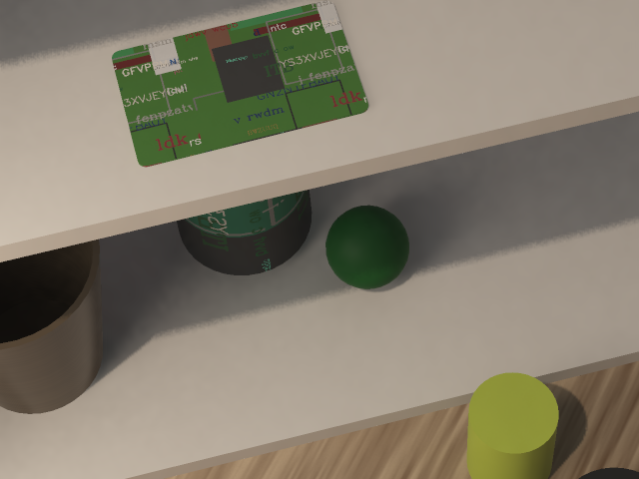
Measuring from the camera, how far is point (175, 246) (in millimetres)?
848

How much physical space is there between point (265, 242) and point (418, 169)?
3.93 inches

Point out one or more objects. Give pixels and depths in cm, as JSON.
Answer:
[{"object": "card", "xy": [238, 83], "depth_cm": 63.5}]

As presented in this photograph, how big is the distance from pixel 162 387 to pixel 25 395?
6.6cm

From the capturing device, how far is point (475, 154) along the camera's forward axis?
2.843 ft

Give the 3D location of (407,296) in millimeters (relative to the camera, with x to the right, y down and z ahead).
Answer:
(42, 27, 826)

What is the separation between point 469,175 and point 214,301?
0.14m

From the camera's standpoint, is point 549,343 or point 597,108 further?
point 549,343

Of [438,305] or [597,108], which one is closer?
[597,108]

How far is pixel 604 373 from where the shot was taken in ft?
2.66

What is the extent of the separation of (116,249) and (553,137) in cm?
22.6

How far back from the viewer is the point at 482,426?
744 mm

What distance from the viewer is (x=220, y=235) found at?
80.0 centimetres

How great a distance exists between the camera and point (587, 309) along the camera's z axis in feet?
2.68

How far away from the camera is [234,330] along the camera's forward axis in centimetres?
82.2

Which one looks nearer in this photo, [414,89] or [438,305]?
[414,89]

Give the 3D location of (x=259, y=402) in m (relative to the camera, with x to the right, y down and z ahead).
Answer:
(-0.028, 0.076, 0.801)

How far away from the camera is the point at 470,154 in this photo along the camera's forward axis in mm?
867
